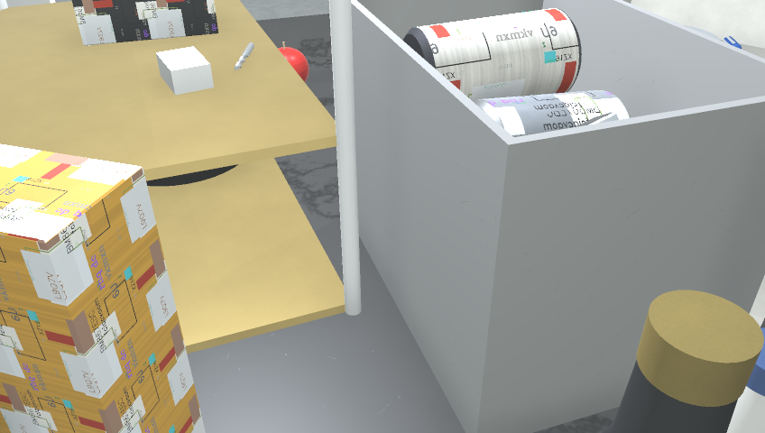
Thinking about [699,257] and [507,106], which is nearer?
[699,257]

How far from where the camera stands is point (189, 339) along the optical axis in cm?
49.8

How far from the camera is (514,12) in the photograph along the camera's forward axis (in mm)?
597

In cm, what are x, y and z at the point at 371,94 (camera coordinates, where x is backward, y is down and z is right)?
(-50.0, -9.4, -0.9)

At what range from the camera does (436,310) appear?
0.446 meters

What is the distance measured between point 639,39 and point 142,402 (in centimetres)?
41.7

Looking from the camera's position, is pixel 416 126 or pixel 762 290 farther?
pixel 762 290

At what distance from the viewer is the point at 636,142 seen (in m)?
0.327

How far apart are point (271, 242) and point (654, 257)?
0.345 metres

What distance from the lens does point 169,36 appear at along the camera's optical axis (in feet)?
2.061

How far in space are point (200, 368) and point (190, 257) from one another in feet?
0.435

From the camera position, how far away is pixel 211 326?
51.0cm

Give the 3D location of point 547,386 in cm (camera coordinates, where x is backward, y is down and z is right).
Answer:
(-41.1, 10.7, 10.4)

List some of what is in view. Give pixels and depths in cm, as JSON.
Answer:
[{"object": "can", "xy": [503, 53], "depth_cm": 46.0}]

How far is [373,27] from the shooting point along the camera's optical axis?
0.464 m

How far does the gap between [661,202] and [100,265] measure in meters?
0.284

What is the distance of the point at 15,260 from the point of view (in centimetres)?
25.2

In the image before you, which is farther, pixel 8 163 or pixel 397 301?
pixel 397 301
